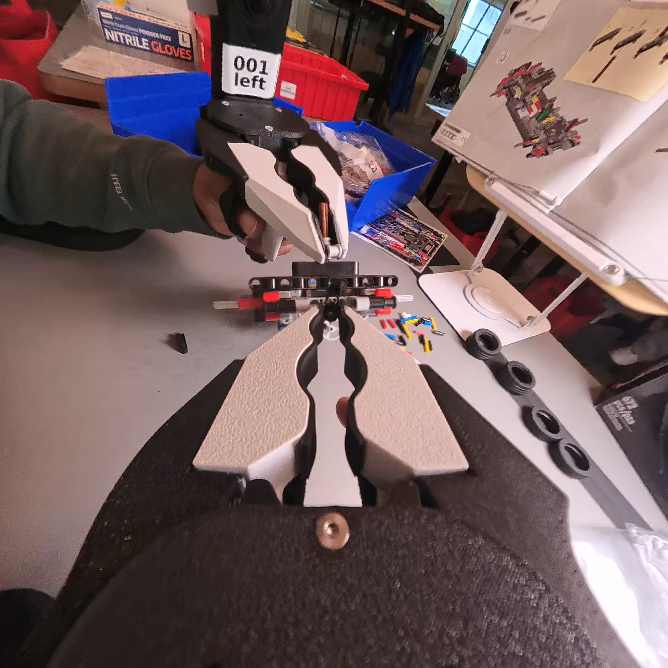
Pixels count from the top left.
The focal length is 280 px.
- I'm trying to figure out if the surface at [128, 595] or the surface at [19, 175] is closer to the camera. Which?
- The surface at [128, 595]
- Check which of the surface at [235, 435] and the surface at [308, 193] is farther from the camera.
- The surface at [308, 193]
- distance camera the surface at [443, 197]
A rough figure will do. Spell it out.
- Two hundred eighty-three centimetres
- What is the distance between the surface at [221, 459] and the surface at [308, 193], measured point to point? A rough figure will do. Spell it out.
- Seventeen centimetres
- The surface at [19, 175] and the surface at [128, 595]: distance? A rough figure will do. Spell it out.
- Forty centimetres
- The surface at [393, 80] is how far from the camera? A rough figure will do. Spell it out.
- Two hundred eighty-seven centimetres
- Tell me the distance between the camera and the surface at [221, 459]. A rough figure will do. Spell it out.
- Six centimetres
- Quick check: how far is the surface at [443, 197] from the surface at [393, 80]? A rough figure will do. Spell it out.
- One hundred thirty-one centimetres
